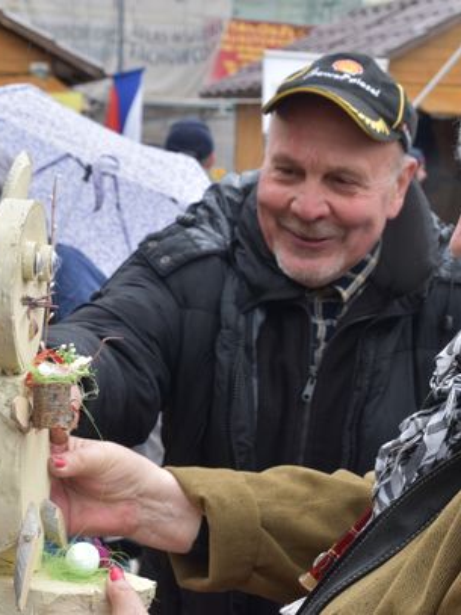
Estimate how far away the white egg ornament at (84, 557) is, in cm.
178.9
